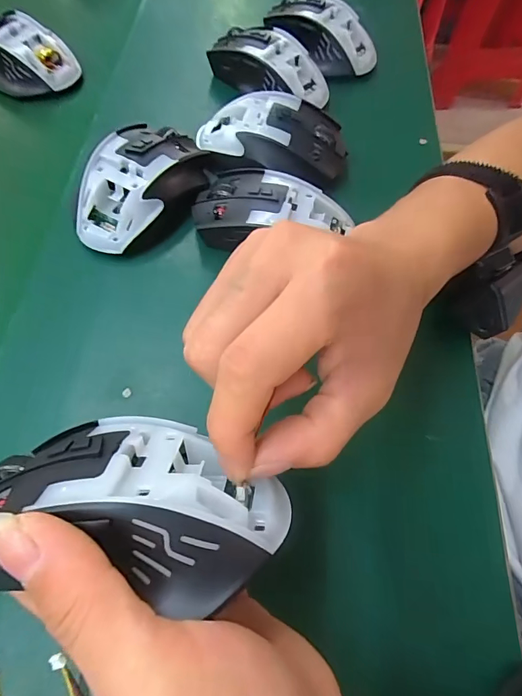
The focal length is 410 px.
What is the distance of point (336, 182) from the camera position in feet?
1.027

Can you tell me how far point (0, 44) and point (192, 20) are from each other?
191 millimetres

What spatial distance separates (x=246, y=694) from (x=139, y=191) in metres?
0.259

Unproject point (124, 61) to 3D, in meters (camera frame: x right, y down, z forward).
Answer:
(-0.153, -0.321, 0.443)

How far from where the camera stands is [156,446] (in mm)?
151

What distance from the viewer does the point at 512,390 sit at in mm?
348

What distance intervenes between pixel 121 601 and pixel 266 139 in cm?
28.7

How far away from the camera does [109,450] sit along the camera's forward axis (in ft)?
0.460

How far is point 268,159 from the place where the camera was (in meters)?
0.295

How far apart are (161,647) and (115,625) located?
1.2cm

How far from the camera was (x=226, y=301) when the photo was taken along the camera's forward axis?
13.7 centimetres

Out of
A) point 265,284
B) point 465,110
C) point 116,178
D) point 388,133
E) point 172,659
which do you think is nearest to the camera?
point 172,659

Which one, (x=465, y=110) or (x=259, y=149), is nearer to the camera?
(x=259, y=149)

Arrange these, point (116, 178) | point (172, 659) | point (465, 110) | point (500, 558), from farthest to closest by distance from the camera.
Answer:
point (465, 110) → point (116, 178) → point (500, 558) → point (172, 659)

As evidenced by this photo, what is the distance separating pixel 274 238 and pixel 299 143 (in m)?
0.197

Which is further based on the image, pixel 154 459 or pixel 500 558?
pixel 500 558

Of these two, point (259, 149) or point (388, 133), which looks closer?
point (259, 149)

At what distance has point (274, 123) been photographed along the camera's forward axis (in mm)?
294

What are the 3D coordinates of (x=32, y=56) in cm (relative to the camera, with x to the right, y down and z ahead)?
(-19.9, -25.3, 34.4)

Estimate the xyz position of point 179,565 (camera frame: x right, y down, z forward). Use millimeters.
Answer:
(-24, 64, 124)

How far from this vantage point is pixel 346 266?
0.412ft

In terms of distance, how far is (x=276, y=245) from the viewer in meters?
0.140

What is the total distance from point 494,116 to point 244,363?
2090 mm
